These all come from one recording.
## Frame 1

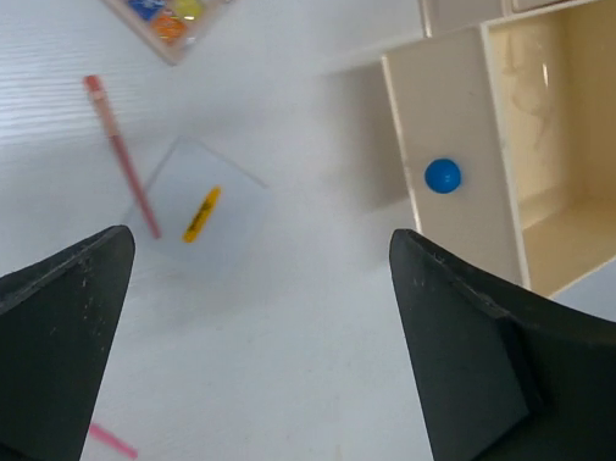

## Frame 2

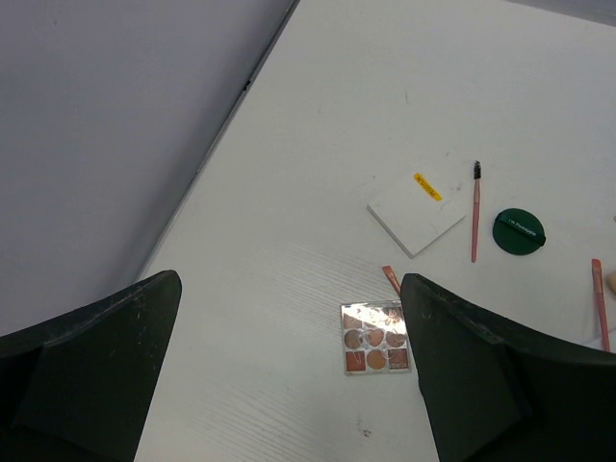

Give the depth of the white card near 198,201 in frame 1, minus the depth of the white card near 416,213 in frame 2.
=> -0.095 meters
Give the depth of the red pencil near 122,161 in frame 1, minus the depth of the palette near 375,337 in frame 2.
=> -0.083 meters
